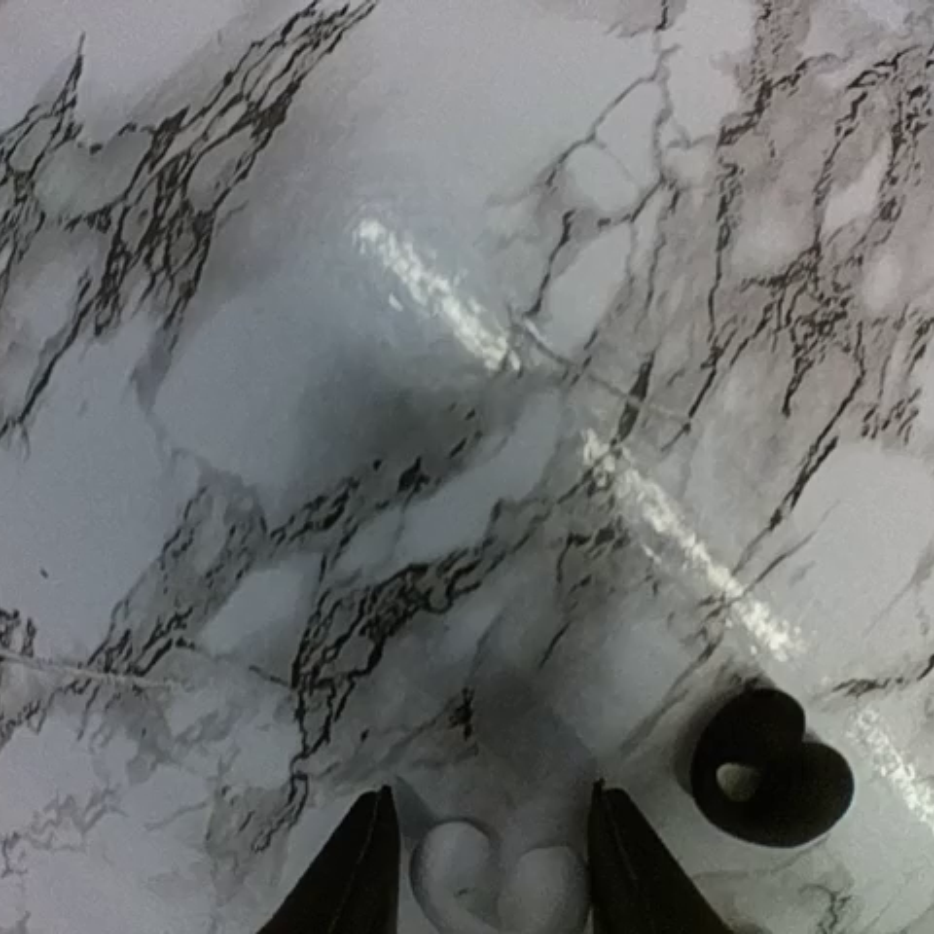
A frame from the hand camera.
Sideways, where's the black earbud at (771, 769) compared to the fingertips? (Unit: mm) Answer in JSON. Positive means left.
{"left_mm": -42}

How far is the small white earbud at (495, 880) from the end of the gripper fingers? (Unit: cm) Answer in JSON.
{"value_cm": 1.5}

